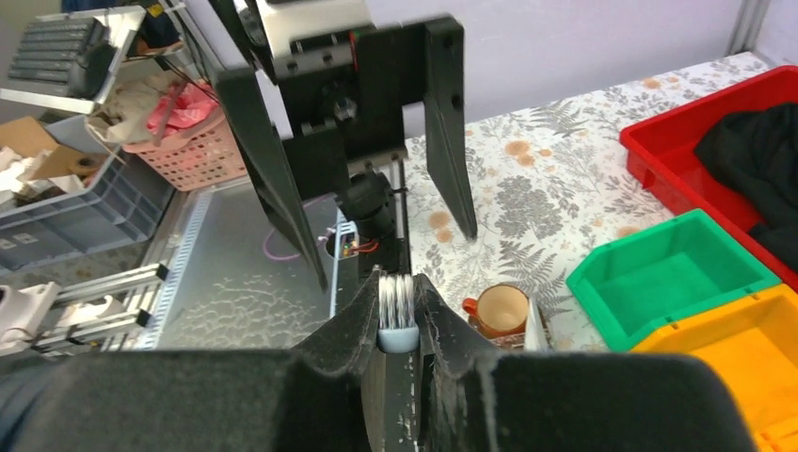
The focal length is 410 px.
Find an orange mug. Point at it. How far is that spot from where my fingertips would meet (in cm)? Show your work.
Where the fingertips would meet: pixel (400, 281), depth ~ 14.9 cm
Orange mug: pixel (500, 308), depth ~ 50.0 cm
Ahead = object depth - fingertip depth = 50.0 - 14.9 = 35.1 cm
Right of the fingertips ~ 12.0 cm
Down from the fingertips ~ 7.7 cm
Straight-line distance = sqrt(ahead**2 + right**2 + down**2) = sqrt(35.1**2 + 12.0**2 + 7.7**2) = 37.9 cm
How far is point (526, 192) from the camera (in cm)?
70.8
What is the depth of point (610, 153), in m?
0.71
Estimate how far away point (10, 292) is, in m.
0.81
